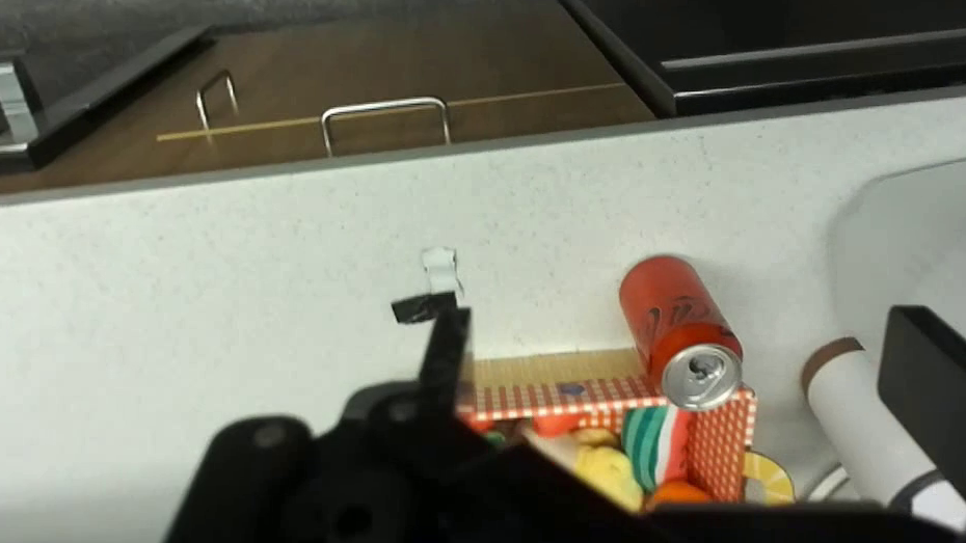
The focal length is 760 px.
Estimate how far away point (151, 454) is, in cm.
65.1
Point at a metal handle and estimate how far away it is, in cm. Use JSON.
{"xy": [399, 104], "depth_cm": 67.8}
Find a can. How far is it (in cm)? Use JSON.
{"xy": [690, 348], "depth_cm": 49.9}
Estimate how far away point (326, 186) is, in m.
0.557
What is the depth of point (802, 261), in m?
0.616
